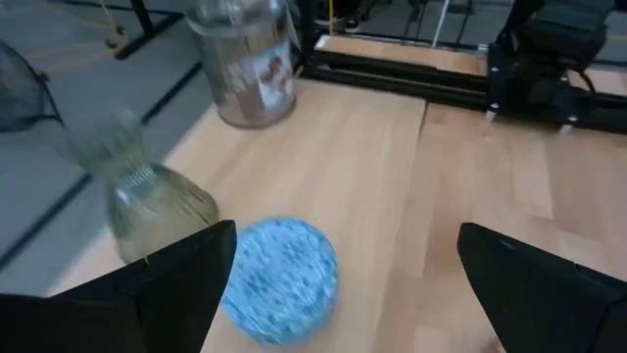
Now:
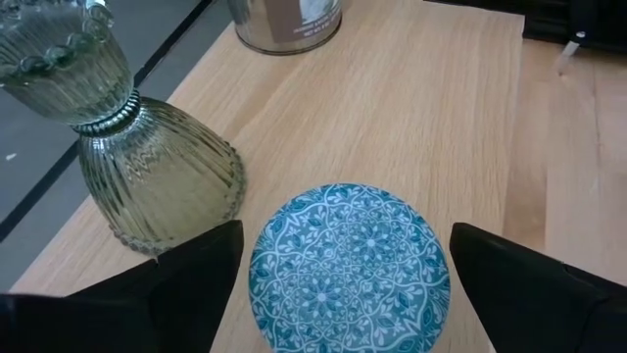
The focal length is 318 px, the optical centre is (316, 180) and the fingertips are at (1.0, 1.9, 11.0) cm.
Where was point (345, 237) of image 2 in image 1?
[277, 250]
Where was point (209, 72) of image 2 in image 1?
[197, 140]
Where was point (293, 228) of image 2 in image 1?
[245, 245]
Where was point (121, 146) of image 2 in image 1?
[138, 197]
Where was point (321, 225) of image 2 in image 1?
[263, 243]
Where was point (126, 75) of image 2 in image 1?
[146, 155]
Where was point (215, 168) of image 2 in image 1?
[199, 211]
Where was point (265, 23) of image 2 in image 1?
[238, 107]
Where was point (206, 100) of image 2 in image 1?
[195, 160]
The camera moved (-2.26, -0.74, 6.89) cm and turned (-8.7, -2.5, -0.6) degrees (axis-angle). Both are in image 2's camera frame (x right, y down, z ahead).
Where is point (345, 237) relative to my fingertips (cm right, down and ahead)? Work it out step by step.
Same point in image 1: (277, 250)
Lens distortion: small
Corrected for the turn = (277, 250) rotated by (8.7, 2.5, 0.6) degrees = (291, 200)
Disparity in x = 291 - 345 = -54 px
Pixels from centre = 291 - 316 = -25 px
Depth = (focal length * move right - pixels from centre * move ahead) / disparity = (318 * (-2.26) - (-25) * 6.89) / (-54) = (-718.68 - (-172.25)) / (-54) = -546.43 / (-54) = 10.1 cm
Right of the camera = (x - centre x) * depth / focal length = (345 - 316) * 10.1 / 318 = 0.9 cm
Down from the camera = (y - centre y) * depth / focal length = (237 - 180) * 10.1 / 318 = 1.8 cm
Offset = (right, down, depth) - fingertips = (0.9, 1.8, 10.1) - (1.0, 1.9, 11.0) = (-0.1, -0.1, -0.9) cm
Would the fingertips close on that exact spot? yes
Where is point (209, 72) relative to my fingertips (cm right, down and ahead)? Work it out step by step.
Same point in image 1: (197, 140)
Lens distortion: small, but the parallax is too slight for a reliable depth
Depth by eye ≈ 20.5 cm
Right of the camera = (x - centre x) * depth / focal length = (209 - 316) * 20.5 / 318 = -6.9 cm
Down from the camera = (y - centre y) * depth / focal length = (72 - 180) * 20.5 / 318 = -7.0 cm
Offset = (right, down, depth) - fingertips = (-6.9, -7.0, 20.5) - (1.0, 1.9, 11.0) = (-7.9, -8.9, 9.5) cm
Would the fingertips close on that exact spot? no
